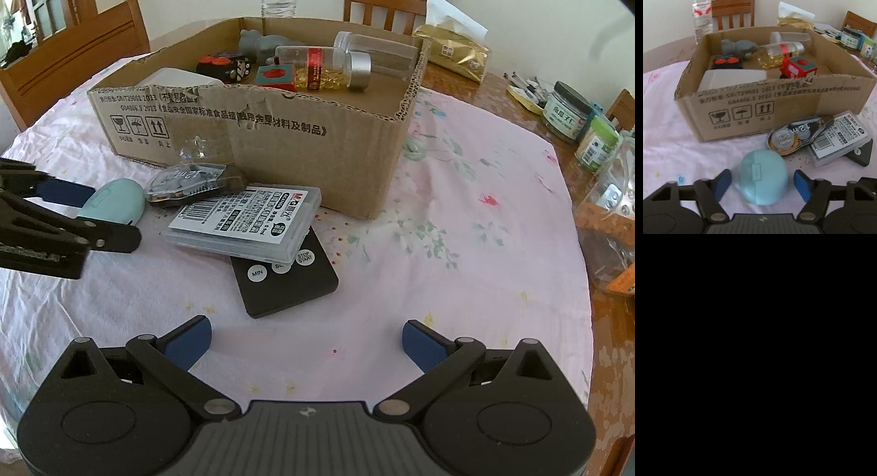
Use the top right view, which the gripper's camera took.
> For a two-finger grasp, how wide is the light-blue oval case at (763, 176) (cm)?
5 cm
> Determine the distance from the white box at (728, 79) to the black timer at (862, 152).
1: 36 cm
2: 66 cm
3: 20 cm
3
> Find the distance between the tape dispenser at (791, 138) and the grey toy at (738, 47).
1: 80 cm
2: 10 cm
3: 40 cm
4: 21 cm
4
